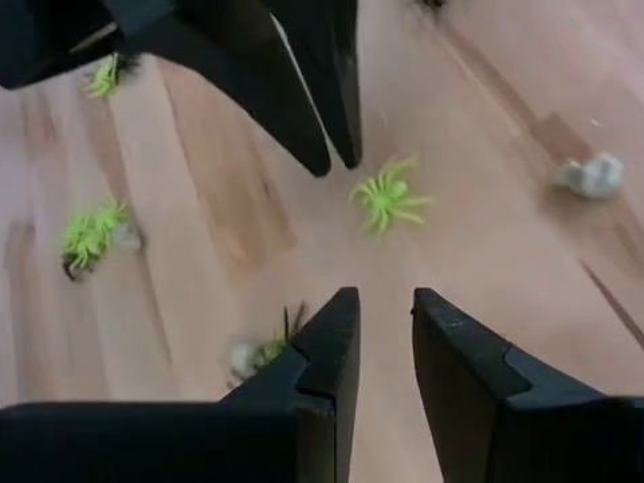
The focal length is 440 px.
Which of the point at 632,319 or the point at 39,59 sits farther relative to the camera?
the point at 39,59

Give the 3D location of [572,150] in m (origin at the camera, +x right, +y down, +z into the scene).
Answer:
(0.084, -0.030, 0.139)

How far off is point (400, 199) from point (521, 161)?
0.046 metres

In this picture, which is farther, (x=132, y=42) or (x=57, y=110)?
(x=57, y=110)

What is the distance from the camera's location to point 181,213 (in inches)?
9.13

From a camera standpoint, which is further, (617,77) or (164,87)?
(164,87)

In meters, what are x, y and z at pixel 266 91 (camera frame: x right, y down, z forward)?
(-0.018, -0.051, 0.149)

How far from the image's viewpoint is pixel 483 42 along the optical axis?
0.163m

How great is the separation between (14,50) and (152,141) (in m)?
0.113

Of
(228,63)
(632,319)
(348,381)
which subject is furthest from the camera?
(228,63)

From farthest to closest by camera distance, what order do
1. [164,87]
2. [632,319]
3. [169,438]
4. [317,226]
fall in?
[164,87], [317,226], [632,319], [169,438]

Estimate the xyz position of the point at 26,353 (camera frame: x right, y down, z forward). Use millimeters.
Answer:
(-181, 69, 279)

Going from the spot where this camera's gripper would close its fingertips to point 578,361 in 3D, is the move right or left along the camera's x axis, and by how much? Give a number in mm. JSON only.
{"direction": "right", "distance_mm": 59}

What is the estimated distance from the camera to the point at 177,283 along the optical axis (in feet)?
0.731

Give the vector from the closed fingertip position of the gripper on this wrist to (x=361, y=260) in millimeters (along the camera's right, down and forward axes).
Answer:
(-3, -10, 63)

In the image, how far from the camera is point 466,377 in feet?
0.232

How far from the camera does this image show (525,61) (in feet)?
0.502

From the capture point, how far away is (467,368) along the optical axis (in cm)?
7.0

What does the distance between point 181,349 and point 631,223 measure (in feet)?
0.626

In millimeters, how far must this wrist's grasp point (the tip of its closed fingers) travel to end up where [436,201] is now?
66

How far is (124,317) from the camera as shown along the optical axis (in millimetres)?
238

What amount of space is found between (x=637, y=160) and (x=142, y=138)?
24.8 centimetres

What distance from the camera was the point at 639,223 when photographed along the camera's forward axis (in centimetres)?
12.4

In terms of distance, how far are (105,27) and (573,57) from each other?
16.4cm

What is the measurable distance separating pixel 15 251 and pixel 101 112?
0.376 ft

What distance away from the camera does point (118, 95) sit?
288mm

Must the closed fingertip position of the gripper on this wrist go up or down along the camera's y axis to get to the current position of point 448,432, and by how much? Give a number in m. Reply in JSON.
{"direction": "down", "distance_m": 0.018}
